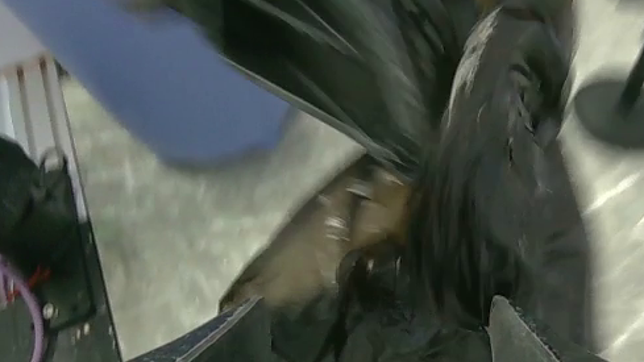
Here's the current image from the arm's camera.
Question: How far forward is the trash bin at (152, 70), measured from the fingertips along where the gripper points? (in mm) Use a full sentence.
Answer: The gripper's remaining advance to be level with the trash bin at (152, 70) is 307mm.

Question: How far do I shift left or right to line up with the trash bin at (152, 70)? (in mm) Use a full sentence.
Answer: The arm's lateral step to align the jaws with the trash bin at (152, 70) is 203mm to the left.

